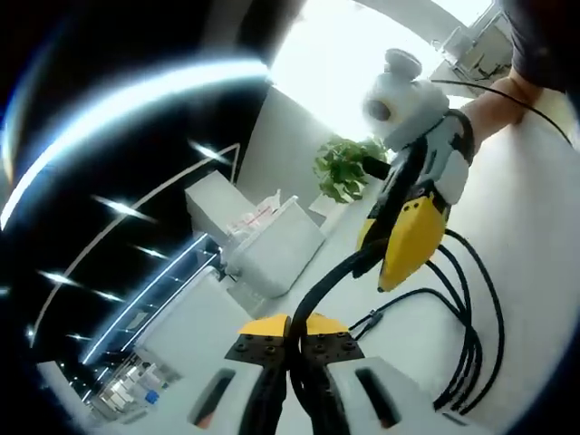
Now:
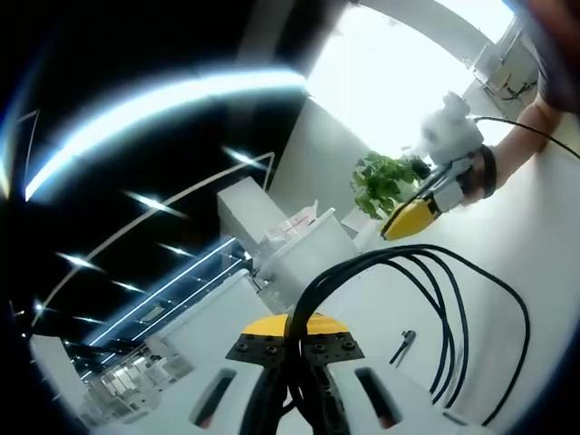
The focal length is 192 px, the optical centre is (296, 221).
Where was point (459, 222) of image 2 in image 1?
hidden
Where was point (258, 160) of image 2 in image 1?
[223, 154]
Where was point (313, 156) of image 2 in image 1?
[278, 144]
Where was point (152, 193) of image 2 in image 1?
[122, 197]
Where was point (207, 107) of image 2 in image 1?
[169, 103]
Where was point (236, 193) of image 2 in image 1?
[205, 188]
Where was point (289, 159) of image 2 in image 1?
[254, 150]
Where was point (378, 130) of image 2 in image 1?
[343, 114]
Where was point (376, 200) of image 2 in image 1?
[340, 184]
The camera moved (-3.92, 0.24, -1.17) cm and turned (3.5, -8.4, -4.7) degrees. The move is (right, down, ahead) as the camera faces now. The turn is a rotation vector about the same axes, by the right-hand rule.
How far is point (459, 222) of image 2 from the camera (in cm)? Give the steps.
In image 1: hidden, so can't triangulate
Estimated depth ≈ 28.2 cm
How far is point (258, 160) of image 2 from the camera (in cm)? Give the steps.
In image 1: (223, 154)
Lens distortion: too large to triangulate
Estimated depth ≈ 338.8 cm
